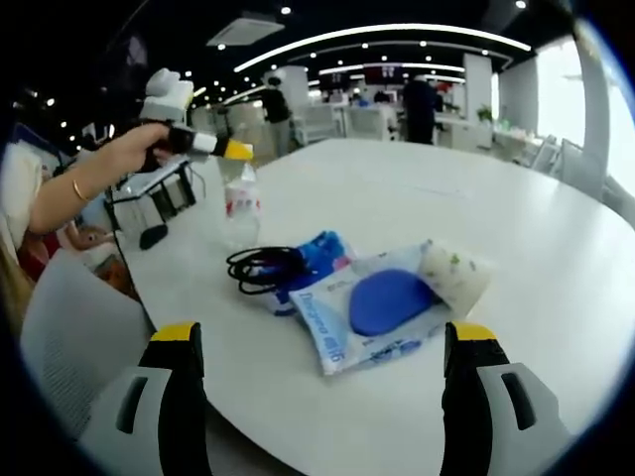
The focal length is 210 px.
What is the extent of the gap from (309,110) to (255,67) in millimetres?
2887

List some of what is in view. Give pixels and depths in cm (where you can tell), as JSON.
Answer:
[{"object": "white pouch", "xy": [452, 274], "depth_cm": 17.9}, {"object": "wipes pack", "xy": [381, 309], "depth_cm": 21.2}, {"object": "grey chair", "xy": [69, 333]}, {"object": "blue packet", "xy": [323, 247], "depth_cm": 29.0}, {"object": "bottle", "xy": [241, 204], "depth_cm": 30.7}, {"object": "coiled black cable", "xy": [261, 266]}]

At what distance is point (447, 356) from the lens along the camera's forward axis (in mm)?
74

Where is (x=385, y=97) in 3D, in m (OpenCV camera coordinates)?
(0.941, -2.024, 2.541)

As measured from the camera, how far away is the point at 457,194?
0.436 meters

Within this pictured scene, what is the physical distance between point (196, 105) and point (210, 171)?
380.1cm

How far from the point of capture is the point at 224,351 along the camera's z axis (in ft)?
0.644

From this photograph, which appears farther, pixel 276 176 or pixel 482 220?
pixel 276 176

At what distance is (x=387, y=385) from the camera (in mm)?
152

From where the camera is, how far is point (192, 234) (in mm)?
427

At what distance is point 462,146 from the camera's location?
225.4 cm

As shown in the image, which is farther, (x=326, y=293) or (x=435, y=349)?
(x=326, y=293)

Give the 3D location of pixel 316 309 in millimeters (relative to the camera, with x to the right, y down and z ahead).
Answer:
(-6, 81, 216)

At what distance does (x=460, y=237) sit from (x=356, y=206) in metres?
0.219

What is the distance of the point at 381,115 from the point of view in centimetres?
202.0

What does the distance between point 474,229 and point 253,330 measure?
398mm

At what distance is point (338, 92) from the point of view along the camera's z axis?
2.936 meters
